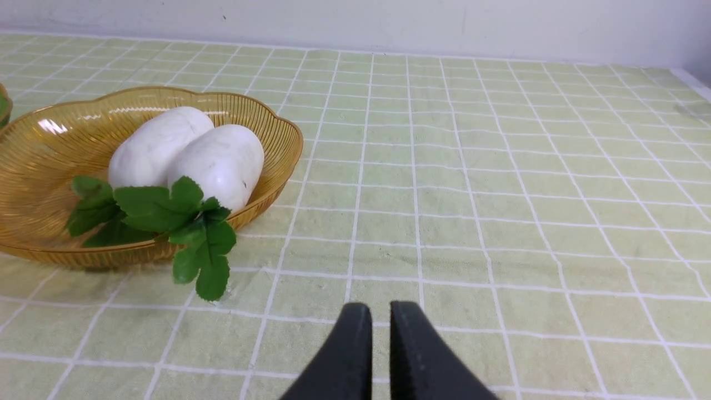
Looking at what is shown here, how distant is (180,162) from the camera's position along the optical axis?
1.140 ft

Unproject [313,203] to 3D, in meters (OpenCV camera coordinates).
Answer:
(-0.043, -0.005, 0.415)

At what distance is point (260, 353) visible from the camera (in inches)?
11.24

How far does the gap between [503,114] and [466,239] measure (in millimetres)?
253

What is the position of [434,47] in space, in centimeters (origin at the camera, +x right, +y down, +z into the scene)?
(10.2, -24.3, 75.6)

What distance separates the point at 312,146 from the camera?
50.2 centimetres

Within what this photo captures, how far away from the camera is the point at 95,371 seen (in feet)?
0.893

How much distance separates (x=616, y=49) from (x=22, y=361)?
2.579ft

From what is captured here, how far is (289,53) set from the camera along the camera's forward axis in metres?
0.743

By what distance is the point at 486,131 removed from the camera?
54.1cm

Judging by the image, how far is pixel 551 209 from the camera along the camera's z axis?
419mm

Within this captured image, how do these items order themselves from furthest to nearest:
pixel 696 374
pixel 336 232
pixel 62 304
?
pixel 336 232 > pixel 62 304 > pixel 696 374

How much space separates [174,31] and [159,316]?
0.593 meters

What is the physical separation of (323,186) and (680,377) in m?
0.287

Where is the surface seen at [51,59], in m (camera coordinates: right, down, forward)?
(-0.423, -0.202, 0.681)

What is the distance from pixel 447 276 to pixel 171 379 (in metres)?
0.182

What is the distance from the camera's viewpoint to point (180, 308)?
312mm

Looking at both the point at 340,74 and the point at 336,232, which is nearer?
the point at 336,232

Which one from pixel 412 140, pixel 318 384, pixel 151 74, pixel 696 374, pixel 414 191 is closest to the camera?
pixel 318 384

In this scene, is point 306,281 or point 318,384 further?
point 306,281

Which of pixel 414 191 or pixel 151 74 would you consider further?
pixel 151 74

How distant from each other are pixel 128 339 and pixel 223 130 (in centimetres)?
17.1

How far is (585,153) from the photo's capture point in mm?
506
